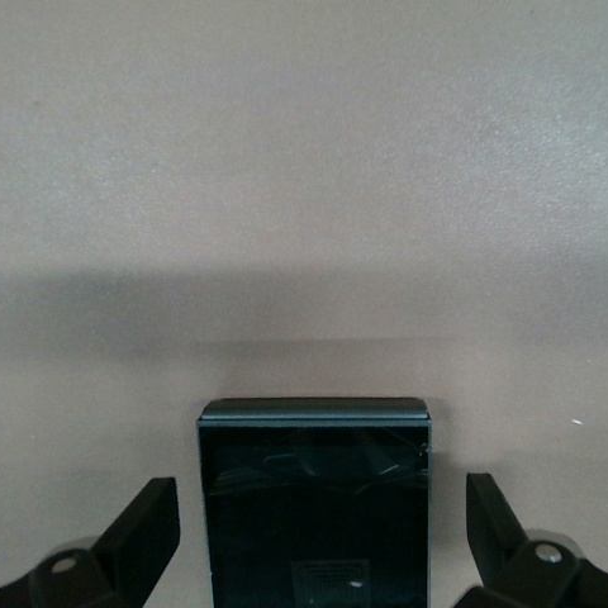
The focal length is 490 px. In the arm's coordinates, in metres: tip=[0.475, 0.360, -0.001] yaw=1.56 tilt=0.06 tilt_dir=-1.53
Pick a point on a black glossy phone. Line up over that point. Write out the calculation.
Black glossy phone: at (313, 508)
Spot straight below the gripper: (322, 484)
Gap right in the image ≈ 0.000 m
Gap up in the image ≈ 0.001 m
Image right, in the arm's axes = (cos(yaw), sin(yaw)) = (cos(1.56), sin(1.56)) = (0.011, 1.000)
Image up, in the arm's axes = (-sin(yaw), cos(yaw)) = (-1.000, 0.011)
Move = gap right * image right + gap up * image up = 0.000 * (0.011, 1.000) + 0.001 * (-1.000, 0.011) = (-0.001, 0.000) m
Goal = tip + move = (0.475, 0.360) + (-0.001, 0.000) = (0.474, 0.360) m
Length of the move = sqrt((-0.001)^2 + 0.000^2) = 0.001 m
Already lined up (within 0.02 m)? 0.001 < 0.02, so yes
